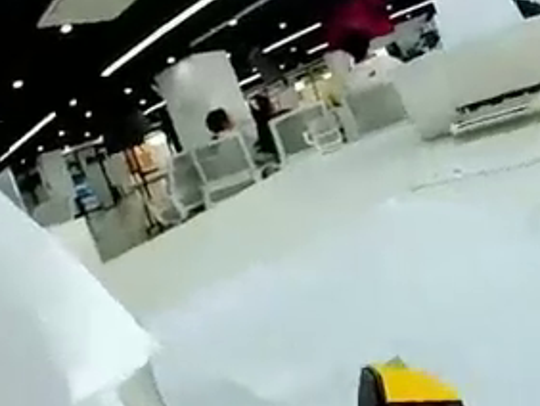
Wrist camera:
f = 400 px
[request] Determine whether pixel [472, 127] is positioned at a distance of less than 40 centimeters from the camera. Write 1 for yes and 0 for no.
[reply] 0
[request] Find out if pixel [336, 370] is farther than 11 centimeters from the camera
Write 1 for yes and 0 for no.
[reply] 1
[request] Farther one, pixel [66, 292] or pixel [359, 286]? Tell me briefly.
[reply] Pixel [359, 286], I'd say.
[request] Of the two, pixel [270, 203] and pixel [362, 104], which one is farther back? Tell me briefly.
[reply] Pixel [362, 104] is the more distant one.
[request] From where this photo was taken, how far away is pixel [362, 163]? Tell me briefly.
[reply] Approximately 75.5 centimeters.
